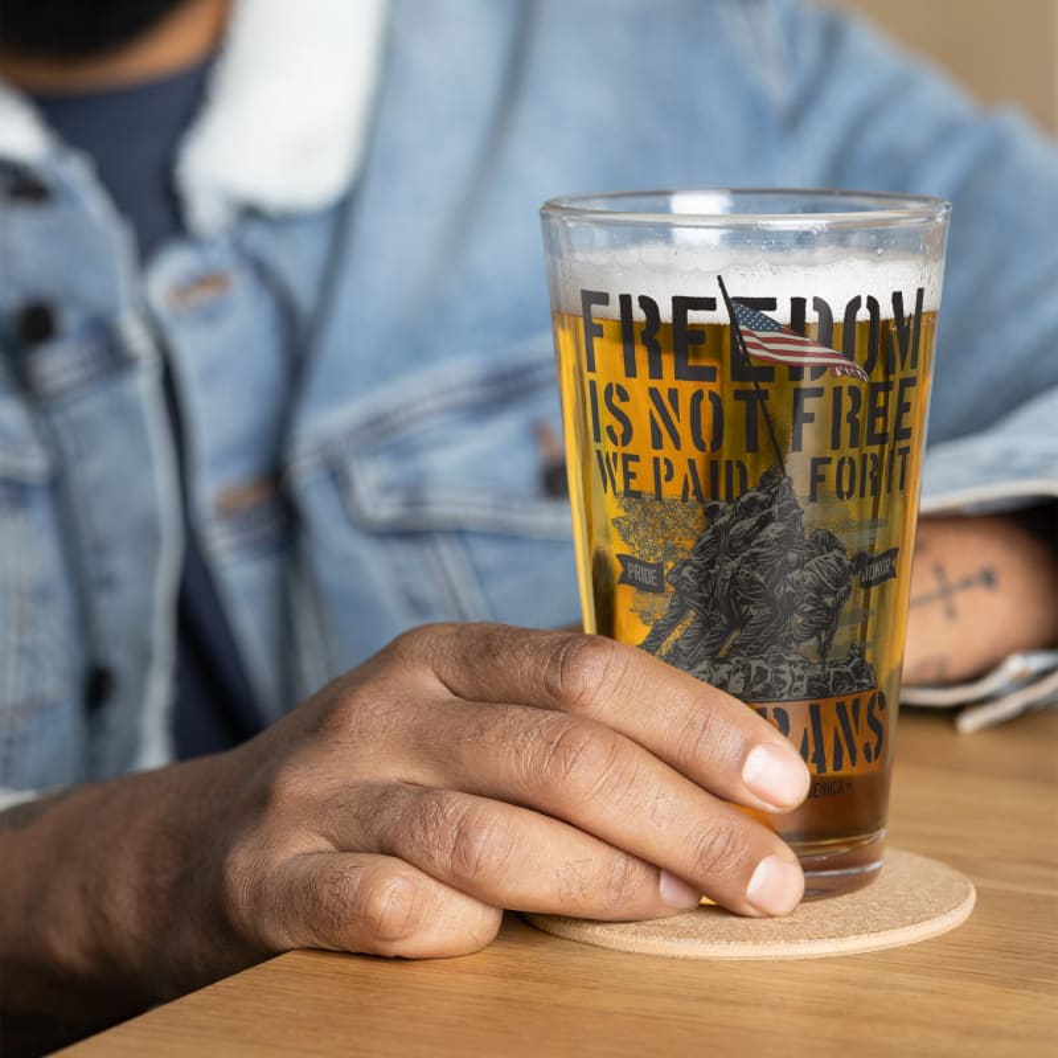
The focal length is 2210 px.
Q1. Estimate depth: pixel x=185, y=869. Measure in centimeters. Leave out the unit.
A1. 51.2

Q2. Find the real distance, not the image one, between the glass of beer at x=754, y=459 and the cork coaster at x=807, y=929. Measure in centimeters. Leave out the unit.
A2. 9.9

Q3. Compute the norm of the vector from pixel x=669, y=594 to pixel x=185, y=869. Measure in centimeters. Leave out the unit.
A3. 13.2

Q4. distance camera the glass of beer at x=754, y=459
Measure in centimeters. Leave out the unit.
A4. 46.4

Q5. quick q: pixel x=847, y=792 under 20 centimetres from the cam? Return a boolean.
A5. false

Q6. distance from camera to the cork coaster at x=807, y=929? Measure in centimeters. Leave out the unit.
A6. 46.4

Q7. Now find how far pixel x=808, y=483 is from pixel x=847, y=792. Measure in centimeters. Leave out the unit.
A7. 7.1

